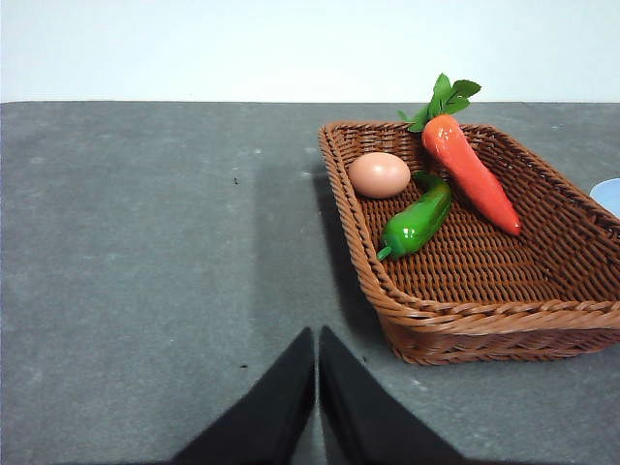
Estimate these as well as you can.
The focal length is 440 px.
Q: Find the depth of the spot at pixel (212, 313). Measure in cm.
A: Around 29.7 cm.
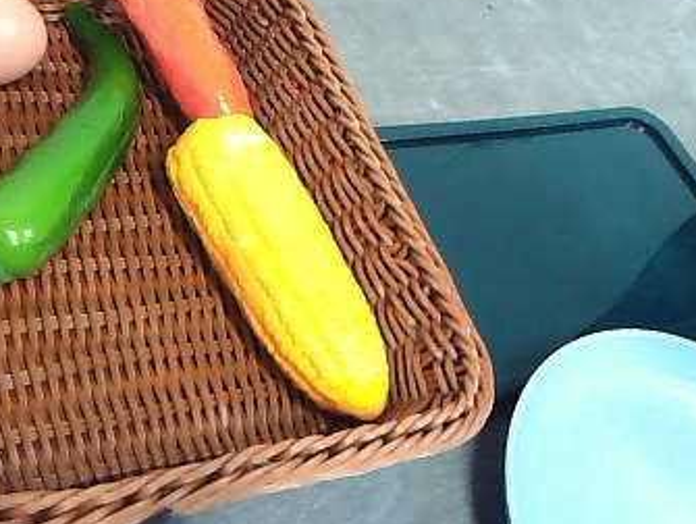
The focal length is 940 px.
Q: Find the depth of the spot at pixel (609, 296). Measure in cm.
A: Around 48.5 cm.
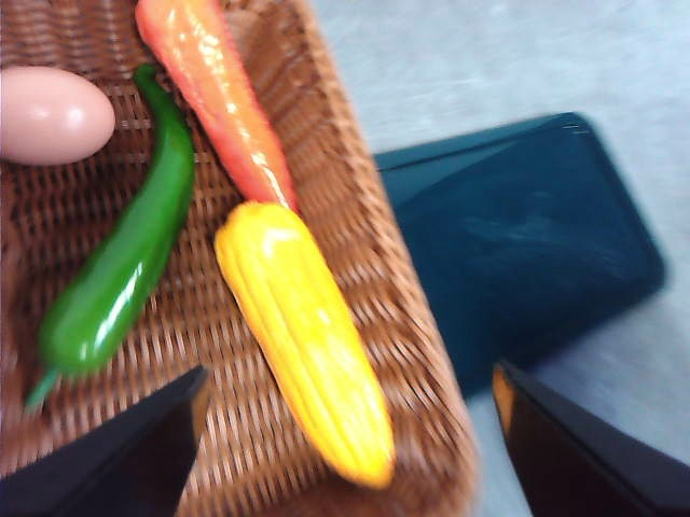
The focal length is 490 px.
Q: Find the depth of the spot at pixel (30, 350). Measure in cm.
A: Around 21.0 cm.
